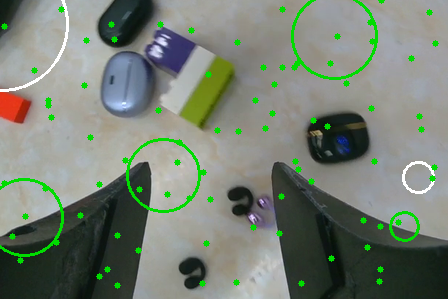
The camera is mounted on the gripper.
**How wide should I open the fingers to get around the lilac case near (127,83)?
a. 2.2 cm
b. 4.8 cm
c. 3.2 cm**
b. 4.8 cm

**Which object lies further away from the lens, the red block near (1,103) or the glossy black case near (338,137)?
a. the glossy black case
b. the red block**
b. the red block

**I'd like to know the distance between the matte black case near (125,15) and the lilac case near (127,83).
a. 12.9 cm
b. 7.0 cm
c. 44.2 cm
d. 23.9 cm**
b. 7.0 cm

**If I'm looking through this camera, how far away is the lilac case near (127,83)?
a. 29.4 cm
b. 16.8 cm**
a. 29.4 cm

